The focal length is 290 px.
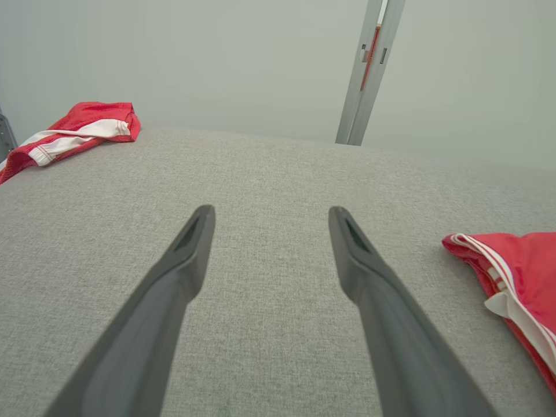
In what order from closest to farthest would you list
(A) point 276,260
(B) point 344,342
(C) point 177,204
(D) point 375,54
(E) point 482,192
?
1. (B) point 344,342
2. (A) point 276,260
3. (C) point 177,204
4. (E) point 482,192
5. (D) point 375,54

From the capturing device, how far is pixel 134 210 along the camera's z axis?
0.275m

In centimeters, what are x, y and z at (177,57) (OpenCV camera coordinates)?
(-24.8, -37.5, 66.8)

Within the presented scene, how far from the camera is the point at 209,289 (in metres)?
0.216

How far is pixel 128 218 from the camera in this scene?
0.870 ft

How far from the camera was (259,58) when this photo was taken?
673mm

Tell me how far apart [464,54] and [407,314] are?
835mm

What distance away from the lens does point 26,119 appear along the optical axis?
2.442ft

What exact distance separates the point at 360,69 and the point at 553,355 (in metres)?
0.673

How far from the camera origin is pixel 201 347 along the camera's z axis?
7.33 inches

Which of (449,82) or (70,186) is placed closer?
(70,186)

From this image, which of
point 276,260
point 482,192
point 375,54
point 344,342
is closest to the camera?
point 344,342

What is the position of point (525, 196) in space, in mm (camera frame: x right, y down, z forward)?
(343, -17, 398)

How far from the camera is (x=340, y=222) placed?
97 millimetres

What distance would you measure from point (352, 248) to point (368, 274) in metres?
0.010

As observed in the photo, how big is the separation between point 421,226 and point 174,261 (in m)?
0.289

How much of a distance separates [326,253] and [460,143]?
0.753 m

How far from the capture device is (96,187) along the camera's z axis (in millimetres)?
301

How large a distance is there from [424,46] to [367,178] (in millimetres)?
505

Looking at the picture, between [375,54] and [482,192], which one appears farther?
[375,54]

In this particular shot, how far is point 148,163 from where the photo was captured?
0.351 metres

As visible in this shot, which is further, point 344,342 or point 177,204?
point 177,204

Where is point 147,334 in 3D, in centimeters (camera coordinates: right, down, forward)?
(-2.9, 2.8, 6.2)
